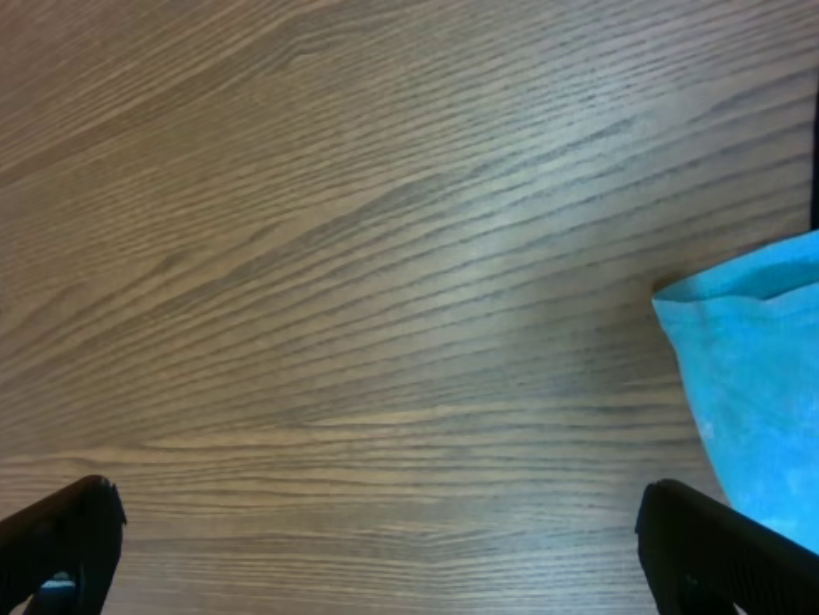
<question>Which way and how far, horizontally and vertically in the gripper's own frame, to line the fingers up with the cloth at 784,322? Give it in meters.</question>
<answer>Right 0.17 m / down 0.03 m</answer>
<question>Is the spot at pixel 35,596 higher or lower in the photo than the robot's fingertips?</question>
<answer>Lower</answer>
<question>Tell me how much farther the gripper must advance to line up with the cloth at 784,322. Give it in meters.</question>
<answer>Approximately 0.13 m</answer>
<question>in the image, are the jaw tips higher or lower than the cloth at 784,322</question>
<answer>Lower</answer>
